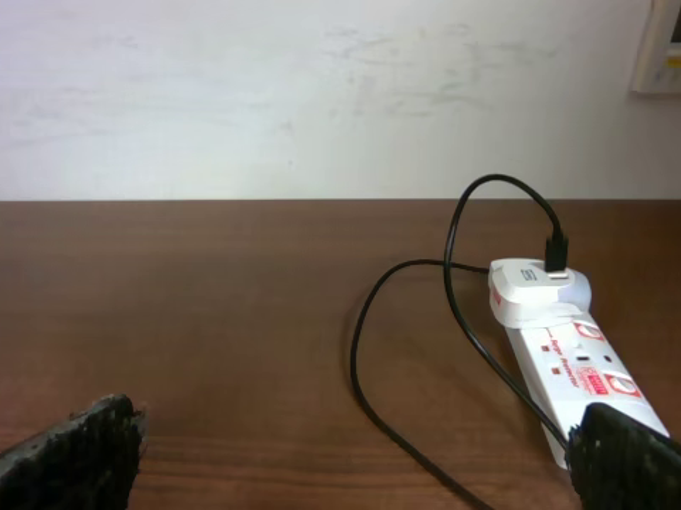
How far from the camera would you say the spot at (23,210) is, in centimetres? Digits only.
62.0

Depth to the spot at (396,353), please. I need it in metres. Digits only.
0.357

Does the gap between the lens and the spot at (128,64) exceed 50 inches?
No

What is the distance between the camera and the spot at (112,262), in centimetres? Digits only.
49.4

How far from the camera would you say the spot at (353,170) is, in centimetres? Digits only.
60.5

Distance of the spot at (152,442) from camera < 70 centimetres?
Yes

